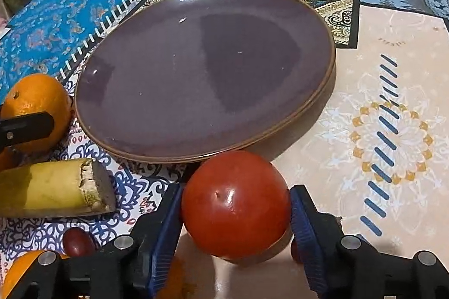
toward the dark red grape, the camera-relative depth direction for the plate at 199,75: closer
Sliding the plate at 199,75 over to the red tomato at 236,204 would move it in the image in this vertical direction: down.
If the dark red grape were picked up and set down at the red tomato at 236,204, it would have traveled across the image to the right.
